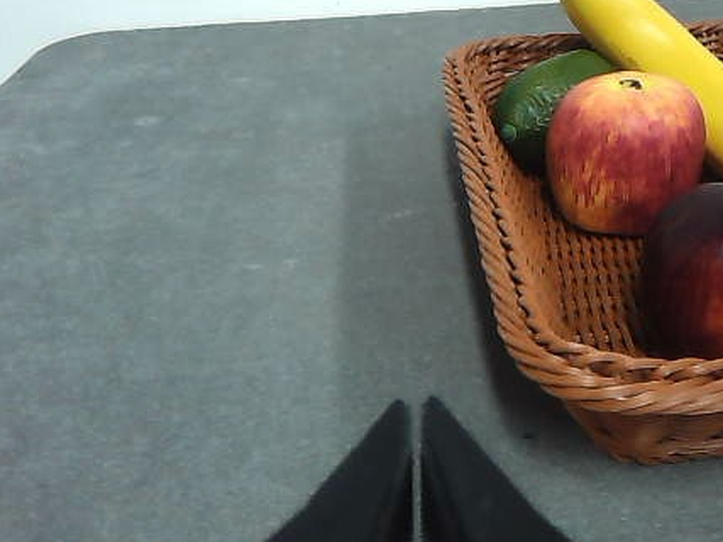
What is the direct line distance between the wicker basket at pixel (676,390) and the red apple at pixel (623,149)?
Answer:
0.141 m.
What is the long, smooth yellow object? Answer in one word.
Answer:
Banana
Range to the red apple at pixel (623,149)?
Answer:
0.313 m.
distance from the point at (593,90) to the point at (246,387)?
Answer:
0.193 m.
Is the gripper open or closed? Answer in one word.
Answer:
Closed
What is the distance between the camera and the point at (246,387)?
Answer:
0.306 m.
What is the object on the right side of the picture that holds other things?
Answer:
It is a brown wicker basket.
